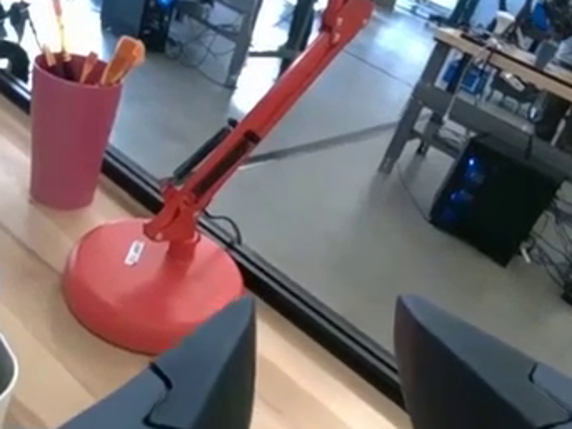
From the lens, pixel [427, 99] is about 114 in away.
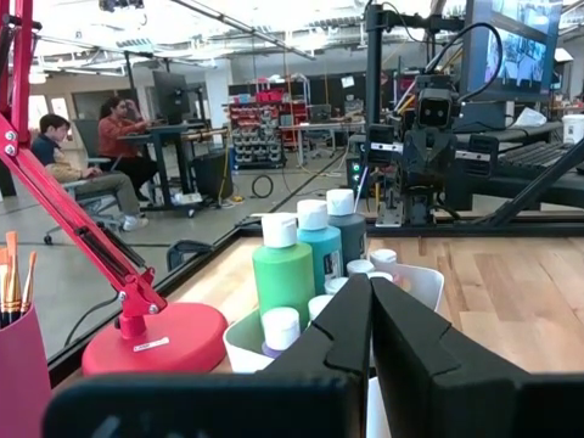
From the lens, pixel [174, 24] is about 169 in away.
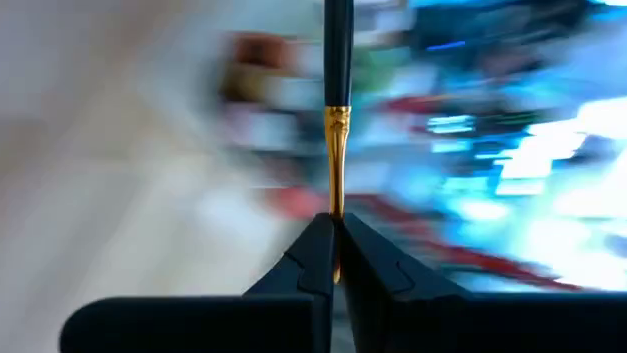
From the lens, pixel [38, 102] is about 8 in away.
